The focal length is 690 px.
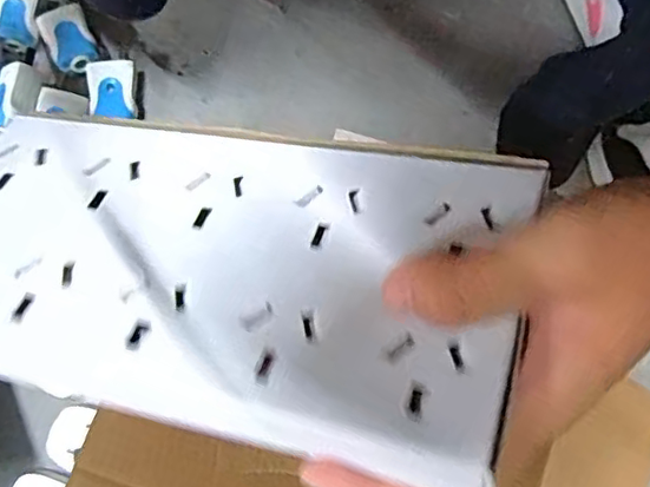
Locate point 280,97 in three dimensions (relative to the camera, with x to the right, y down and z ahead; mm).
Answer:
(-31, -99, 477)

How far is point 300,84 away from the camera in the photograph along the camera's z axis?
0.481 m

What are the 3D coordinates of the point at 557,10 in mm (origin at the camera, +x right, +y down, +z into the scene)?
(160, -161, 507)

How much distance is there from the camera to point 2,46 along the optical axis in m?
0.448

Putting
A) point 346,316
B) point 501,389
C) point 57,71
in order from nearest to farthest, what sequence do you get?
1. point 501,389
2. point 346,316
3. point 57,71

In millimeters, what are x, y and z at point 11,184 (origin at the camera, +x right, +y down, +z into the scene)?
(-121, -23, 257)

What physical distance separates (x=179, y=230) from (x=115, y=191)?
0.035 m

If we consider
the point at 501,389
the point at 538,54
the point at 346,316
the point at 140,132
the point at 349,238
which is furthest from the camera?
the point at 538,54

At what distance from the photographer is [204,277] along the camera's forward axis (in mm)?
219

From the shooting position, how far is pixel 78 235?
0.238m

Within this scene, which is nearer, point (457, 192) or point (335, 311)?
point (335, 311)

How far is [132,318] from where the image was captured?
0.209 m

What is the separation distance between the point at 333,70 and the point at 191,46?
100 mm

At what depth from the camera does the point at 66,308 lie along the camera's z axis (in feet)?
0.713

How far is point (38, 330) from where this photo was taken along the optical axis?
213 mm

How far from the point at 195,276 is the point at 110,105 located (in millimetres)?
258

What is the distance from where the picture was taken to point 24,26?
17.49 inches

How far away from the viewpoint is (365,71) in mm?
491

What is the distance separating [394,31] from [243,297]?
13.55 inches

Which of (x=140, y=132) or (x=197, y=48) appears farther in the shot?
(x=197, y=48)

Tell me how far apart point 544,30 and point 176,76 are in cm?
25.6

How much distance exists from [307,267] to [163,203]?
62 millimetres

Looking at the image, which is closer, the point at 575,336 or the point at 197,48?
the point at 575,336
